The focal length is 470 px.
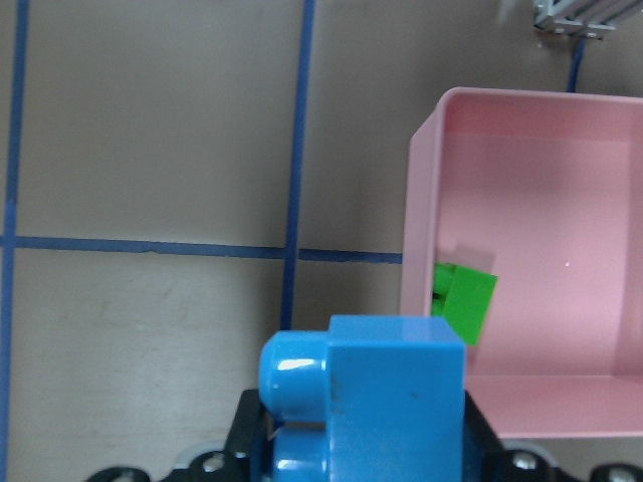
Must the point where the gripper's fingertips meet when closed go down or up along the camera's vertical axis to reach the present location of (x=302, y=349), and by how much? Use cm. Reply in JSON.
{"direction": "up", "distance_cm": 2.5}

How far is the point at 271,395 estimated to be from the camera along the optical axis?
0.138 meters

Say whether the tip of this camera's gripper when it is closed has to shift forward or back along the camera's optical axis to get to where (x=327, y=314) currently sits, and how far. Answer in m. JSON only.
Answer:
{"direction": "forward", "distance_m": 0.259}

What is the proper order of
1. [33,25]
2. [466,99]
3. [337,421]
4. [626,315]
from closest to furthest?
[337,421] < [466,99] < [33,25] < [626,315]

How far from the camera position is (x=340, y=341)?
0.421 feet

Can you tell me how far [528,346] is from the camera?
43.2 cm

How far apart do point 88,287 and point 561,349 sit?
43.0 cm

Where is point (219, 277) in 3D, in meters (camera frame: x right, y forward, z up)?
(-0.092, 0.411, -0.031)

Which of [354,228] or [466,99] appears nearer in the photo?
[466,99]

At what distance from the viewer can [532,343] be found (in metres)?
0.432

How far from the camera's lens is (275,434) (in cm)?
14.6

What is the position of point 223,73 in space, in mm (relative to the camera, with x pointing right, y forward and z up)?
(-87, 403, 147)

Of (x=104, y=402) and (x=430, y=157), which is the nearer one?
(x=430, y=157)

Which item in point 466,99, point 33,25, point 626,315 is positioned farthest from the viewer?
point 626,315

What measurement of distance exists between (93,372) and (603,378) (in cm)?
46.6

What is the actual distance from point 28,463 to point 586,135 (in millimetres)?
569

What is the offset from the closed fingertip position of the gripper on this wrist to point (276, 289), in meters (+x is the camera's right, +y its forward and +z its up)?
(-0.055, 0.255, 0.016)

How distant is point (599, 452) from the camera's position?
0.444 metres

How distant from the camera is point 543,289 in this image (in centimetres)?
43.0

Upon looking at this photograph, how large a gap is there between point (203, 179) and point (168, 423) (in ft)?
0.716

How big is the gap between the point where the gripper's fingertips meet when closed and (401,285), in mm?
269

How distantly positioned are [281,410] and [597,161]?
16.22 inches

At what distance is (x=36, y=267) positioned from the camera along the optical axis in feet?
1.308

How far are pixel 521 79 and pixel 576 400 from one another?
0.283m

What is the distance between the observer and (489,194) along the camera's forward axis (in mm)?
422

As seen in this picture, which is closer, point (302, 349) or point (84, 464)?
point (302, 349)

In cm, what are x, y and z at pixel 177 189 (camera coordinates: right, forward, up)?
(-12.7, 40.5, 4.7)
